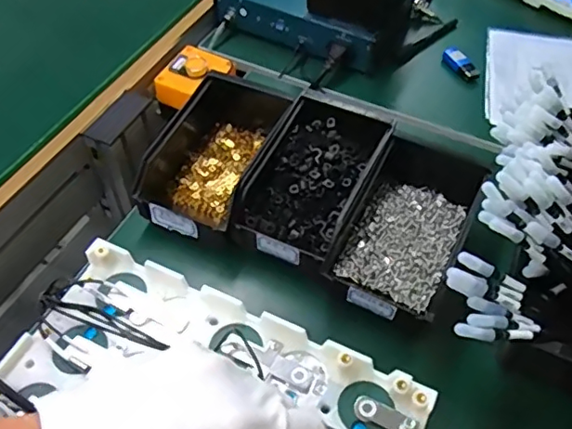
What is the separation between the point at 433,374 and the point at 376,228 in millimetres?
140

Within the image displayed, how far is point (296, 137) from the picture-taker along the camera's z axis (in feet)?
1.89

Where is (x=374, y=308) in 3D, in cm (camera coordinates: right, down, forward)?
(7.7, 8.2, 49.3)

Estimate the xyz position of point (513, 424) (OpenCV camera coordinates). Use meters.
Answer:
(0.186, 0.172, 0.465)

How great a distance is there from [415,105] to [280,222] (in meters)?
0.28

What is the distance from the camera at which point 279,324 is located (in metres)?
0.35

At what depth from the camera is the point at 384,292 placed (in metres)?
0.49

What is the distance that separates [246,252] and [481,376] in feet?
0.78

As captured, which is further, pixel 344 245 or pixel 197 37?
pixel 197 37

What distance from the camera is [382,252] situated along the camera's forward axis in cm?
52.1

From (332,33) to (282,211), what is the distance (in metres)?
0.29

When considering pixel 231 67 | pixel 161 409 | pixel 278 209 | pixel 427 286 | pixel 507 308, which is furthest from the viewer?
pixel 231 67

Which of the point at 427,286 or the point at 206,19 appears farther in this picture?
the point at 206,19

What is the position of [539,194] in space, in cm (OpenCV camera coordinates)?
(19.4, -1.5, 43.4)

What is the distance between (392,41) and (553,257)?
440mm

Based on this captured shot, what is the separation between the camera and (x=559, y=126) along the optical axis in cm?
51.4

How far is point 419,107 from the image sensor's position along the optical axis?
0.72 m

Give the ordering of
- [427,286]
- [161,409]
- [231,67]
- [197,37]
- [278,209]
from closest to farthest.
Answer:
1. [161,409]
2. [427,286]
3. [278,209]
4. [231,67]
5. [197,37]

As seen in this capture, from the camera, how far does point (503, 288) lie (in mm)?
444

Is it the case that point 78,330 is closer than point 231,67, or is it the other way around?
point 78,330

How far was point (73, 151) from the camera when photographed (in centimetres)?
61.5

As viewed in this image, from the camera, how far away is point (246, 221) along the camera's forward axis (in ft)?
1.76

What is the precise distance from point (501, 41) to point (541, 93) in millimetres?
303
